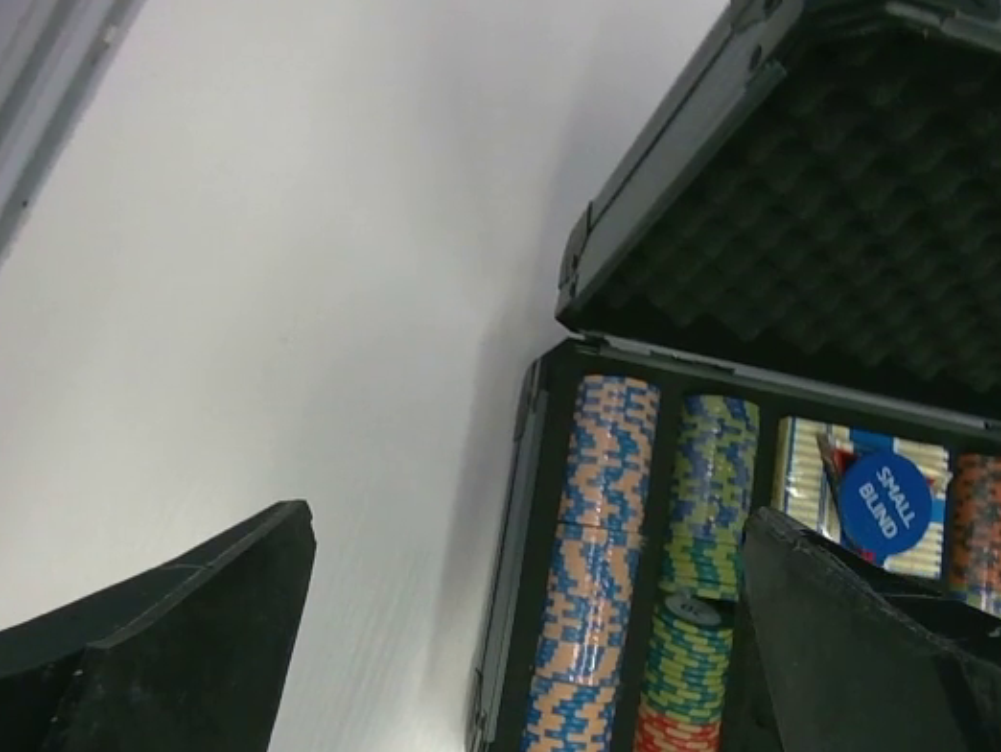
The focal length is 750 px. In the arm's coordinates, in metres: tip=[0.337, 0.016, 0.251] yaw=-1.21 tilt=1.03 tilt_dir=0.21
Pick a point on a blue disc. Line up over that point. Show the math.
Blue disc: at (884, 501)
Where the gripper would land: (417, 534)
Offset right in the image ~ 0.210 m
Offset up in the image ~ 0.015 m
Image right, in the arm's axes = (cos(yaw), sin(yaw)) = (cos(-1.21), sin(-1.21)) = (0.353, -0.936)
Image up, in the arm's axes = (-sin(yaw), cos(yaw)) = (0.936, 0.353)
Move = offset right * image right + offset up * image up = 0.210 * (0.353, -0.936) + 0.015 * (0.936, 0.353) = (0.088, -0.191) m
Target = tip + move = (0.337, 0.016) + (0.088, -0.191) = (0.425, -0.175) m
Length of the move = sqrt(0.088**2 + (-0.191)**2) = 0.210 m
Lined up before moving (within 0.02 m)? 0.210 >= 0.02, so no
